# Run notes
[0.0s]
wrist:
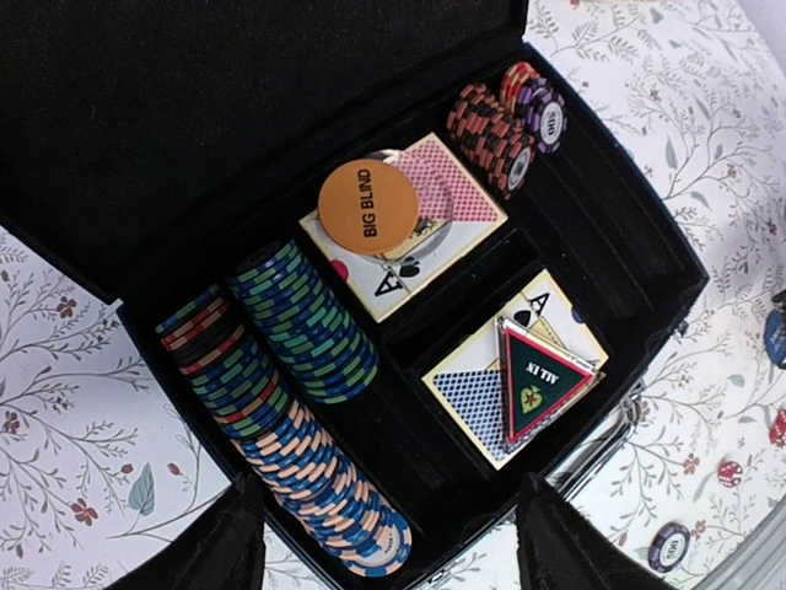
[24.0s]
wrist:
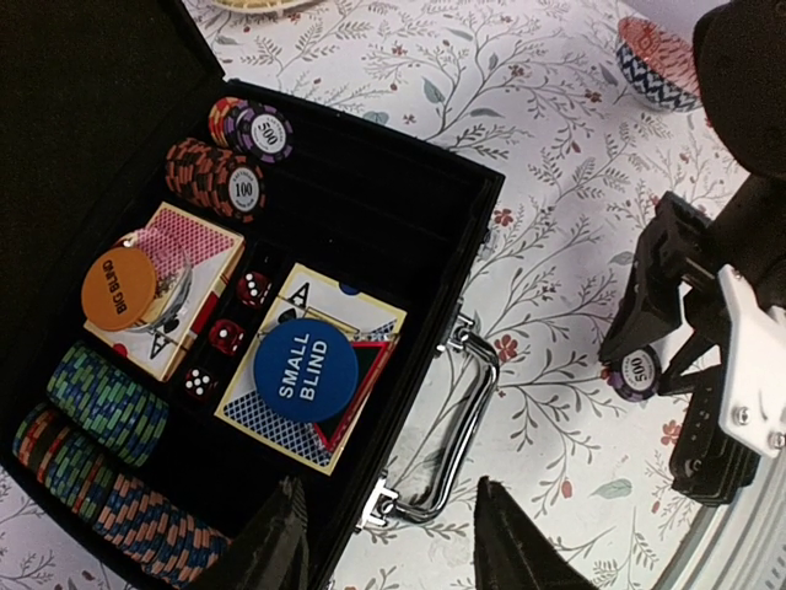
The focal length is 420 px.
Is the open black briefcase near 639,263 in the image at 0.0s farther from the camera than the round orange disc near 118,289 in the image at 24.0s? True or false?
true
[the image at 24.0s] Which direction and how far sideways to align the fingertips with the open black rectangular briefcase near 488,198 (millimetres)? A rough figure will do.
56 right
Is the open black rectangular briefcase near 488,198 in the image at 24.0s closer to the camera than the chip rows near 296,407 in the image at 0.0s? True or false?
false
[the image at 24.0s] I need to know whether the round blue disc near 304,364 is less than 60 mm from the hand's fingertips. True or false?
false
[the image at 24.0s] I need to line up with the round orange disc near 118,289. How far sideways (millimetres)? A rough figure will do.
145 left
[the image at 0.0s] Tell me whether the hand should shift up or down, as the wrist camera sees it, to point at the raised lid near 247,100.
up
